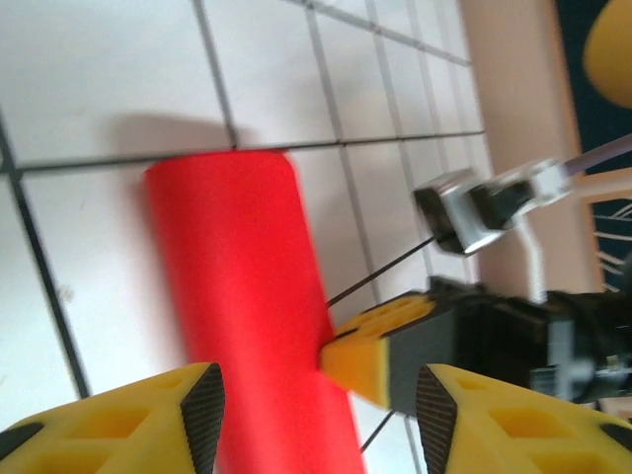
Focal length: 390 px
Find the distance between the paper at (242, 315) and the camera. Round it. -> about 7 inches
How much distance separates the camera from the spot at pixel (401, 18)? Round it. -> about 16 inches
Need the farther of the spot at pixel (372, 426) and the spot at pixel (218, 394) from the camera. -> the spot at pixel (372, 426)
